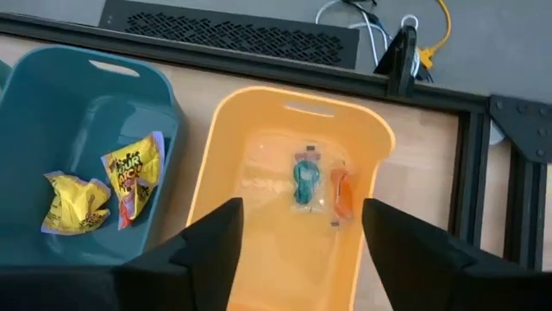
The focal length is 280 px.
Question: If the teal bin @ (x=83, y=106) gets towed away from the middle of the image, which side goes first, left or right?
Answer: left

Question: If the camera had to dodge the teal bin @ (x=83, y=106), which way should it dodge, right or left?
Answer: right

